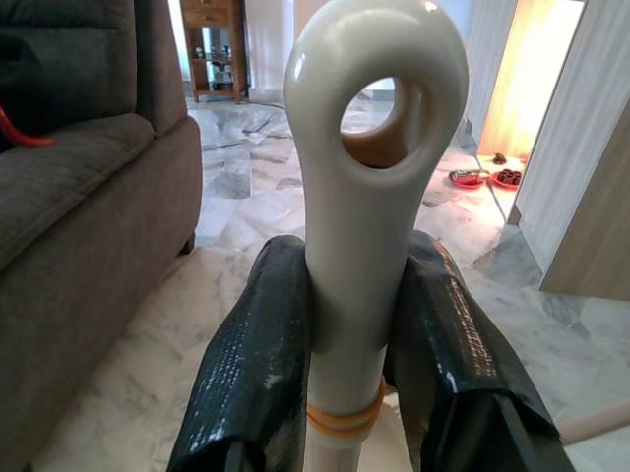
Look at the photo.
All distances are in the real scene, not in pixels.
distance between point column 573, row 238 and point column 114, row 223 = 1.181 metres
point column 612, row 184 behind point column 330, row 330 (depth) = 0.915 metres
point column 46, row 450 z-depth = 0.826 metres
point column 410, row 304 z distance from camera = 0.076 metres
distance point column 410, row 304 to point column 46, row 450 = 1.038 metres
